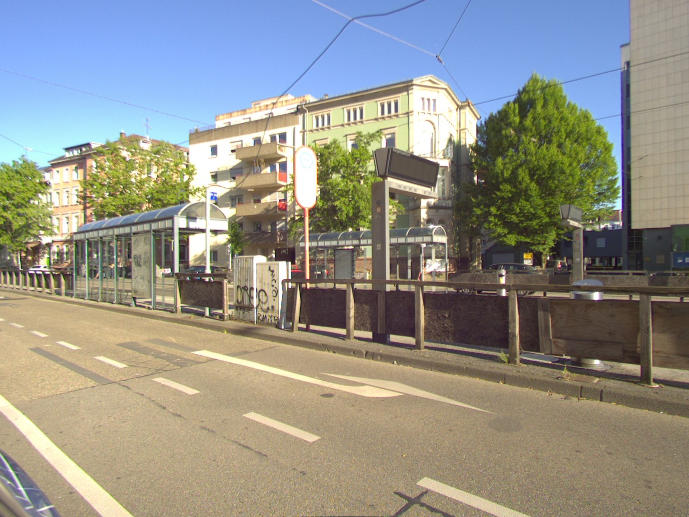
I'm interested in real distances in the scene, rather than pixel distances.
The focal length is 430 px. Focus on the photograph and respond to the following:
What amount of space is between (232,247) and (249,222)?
129 inches

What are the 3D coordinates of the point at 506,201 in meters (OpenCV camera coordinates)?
(11.70, -3.96, 30.79)

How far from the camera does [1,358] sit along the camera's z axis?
697 cm

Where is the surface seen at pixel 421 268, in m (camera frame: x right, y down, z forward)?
(3.67, 0.43, 20.28)

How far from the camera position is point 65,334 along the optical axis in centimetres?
936

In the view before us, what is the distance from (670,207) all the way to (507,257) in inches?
748

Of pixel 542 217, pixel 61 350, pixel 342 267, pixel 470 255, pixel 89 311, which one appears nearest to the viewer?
pixel 61 350

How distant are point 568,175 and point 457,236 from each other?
12.1m

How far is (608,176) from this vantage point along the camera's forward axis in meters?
31.2

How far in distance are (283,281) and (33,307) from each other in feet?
39.1

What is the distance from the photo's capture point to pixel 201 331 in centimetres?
938

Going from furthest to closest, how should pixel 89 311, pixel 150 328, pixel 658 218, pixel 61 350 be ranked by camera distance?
pixel 658 218, pixel 89 311, pixel 150 328, pixel 61 350

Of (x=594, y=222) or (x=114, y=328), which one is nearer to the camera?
(x=114, y=328)

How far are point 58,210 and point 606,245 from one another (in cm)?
7907

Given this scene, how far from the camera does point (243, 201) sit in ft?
145

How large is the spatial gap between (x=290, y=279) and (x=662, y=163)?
35256 millimetres

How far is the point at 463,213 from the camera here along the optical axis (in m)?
32.2

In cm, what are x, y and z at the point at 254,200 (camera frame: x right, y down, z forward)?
(-907, -569, 4372)

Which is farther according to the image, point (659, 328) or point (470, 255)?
point (470, 255)

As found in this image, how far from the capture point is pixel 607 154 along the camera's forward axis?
31139 mm

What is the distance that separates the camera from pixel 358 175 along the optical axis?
37789mm

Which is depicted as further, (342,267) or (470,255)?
(470,255)

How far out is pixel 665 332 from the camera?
4.47 m
